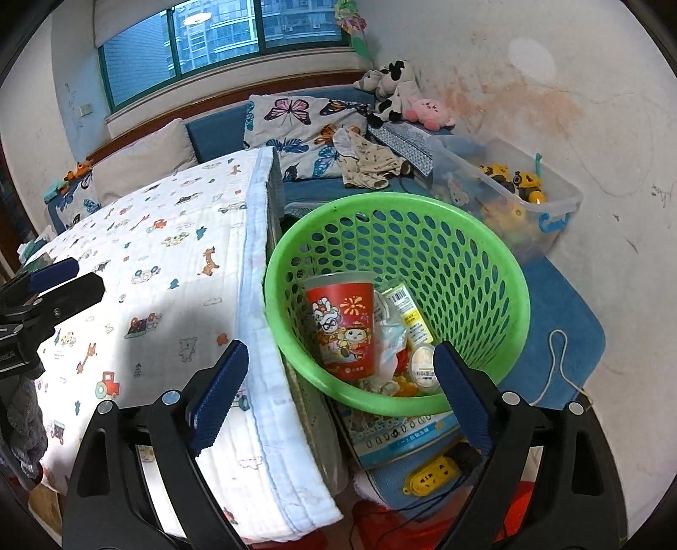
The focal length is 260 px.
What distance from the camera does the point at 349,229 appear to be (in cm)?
34.2

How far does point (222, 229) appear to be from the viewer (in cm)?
32.7

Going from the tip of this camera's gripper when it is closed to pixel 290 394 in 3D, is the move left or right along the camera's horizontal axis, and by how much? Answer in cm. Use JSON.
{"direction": "left", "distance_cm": 3.7}

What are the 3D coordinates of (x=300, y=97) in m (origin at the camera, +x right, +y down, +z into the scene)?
(-0.190, -0.830, 1.018)

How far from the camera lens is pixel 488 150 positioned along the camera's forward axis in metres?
0.767

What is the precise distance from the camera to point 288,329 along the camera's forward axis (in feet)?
0.686

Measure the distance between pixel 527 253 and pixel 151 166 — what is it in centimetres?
150.6

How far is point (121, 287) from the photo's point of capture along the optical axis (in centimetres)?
26.5

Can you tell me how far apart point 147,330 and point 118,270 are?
0.163m

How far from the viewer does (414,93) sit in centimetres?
95.4

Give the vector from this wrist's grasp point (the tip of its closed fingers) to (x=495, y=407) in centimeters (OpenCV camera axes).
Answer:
(4.8, 0.6, -6.5)

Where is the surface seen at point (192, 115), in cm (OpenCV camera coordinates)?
(-88.0, -94.1, 115.9)

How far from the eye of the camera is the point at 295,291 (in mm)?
286

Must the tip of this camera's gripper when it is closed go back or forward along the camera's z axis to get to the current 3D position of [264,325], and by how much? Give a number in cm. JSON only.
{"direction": "forward", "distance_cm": 8.5}

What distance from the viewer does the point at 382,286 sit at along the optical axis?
42.5cm

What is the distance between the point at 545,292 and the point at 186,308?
779 mm

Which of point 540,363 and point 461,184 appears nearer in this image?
point 540,363

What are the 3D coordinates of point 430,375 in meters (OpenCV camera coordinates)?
(0.122, 0.138, 0.318)

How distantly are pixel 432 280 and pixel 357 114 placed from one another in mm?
1055

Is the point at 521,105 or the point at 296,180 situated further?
the point at 296,180

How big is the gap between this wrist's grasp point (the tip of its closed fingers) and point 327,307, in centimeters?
14.0

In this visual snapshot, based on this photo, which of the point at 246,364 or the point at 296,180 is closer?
the point at 246,364

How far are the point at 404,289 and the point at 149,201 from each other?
0.544 metres

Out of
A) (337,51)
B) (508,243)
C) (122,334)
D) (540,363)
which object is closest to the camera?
(122,334)

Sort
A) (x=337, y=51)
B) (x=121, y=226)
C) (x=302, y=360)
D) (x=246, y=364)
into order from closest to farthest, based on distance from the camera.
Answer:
(x=246, y=364)
(x=302, y=360)
(x=121, y=226)
(x=337, y=51)

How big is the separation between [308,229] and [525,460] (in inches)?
11.37

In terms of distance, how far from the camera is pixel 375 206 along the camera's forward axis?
0.333 meters
